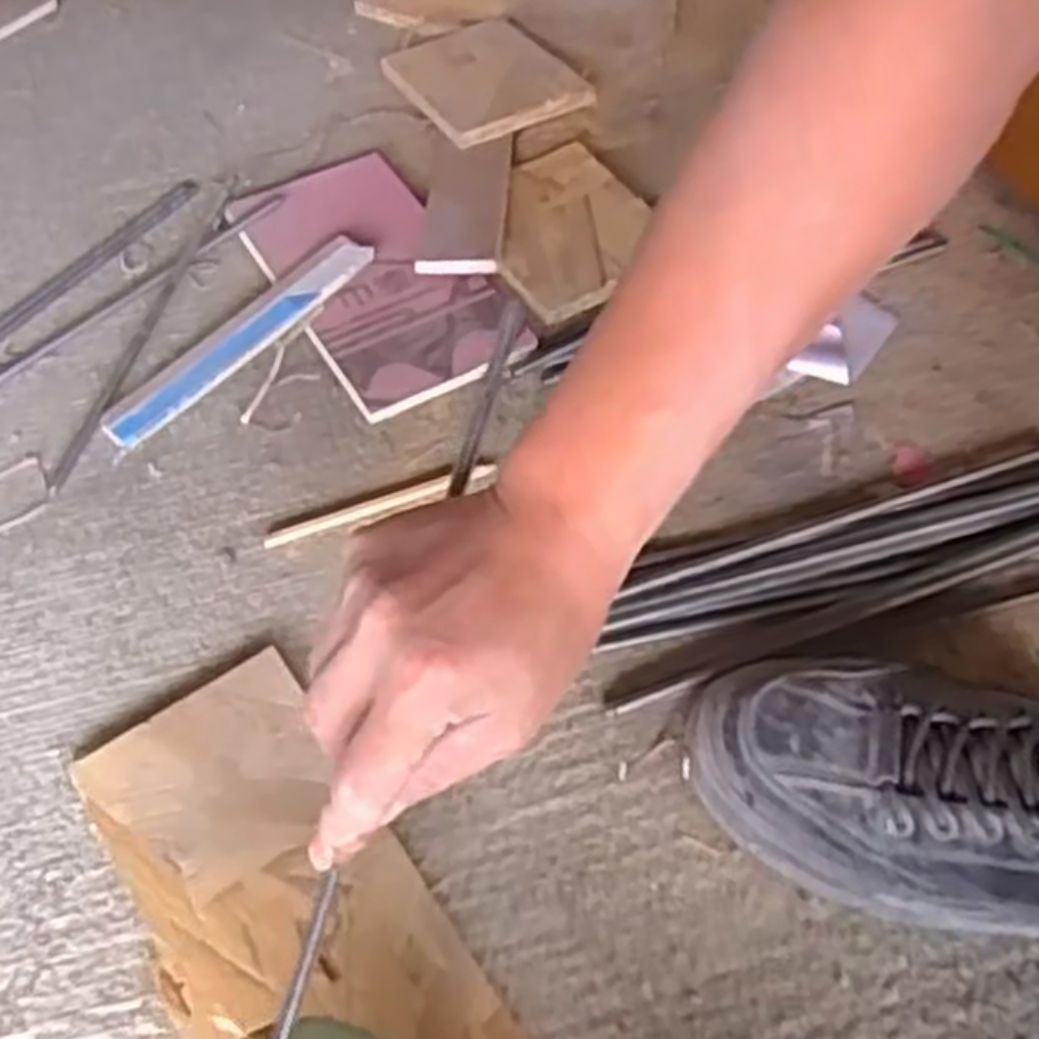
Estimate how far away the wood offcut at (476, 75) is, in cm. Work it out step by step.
Edge pixels: (382, 63), (595, 99)
Physical size ~ 16.4 cm
Size in pixels = sqrt((595 - 382)**2 + (99 - 63)**2) = 216 px
Focal length ~ 1140 px
Distance = focal length * physical size / size in pixels = 1140 * 16.4 / 216 = 86.6 cm
